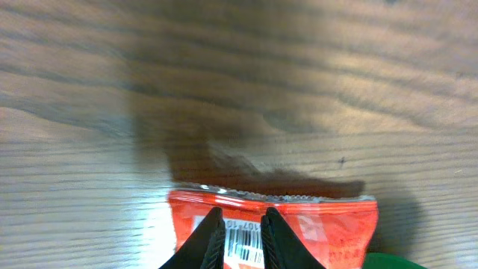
Input: Which vertical image direction should the gripper follow to keep its distance from the red Nescafe packet located at (332, 223)?
Output: up
Input: For a robot that picked up the white barcode label located at (243, 247), which way would it carry it to reach the red Nescafe packet located at (332, 223), left or right in the frame?
Output: right
Input: Would the fingertips stop short of being level with the red Nescafe packet located at (332, 223) if the gripper moved 8 mm the way it points? Write 1 for yes and 0 for no.
Output: 1
Input: If the goal is to widen the gap to the white barcode label located at (243, 247), should the gripper travel up or down in the image?
Output: up
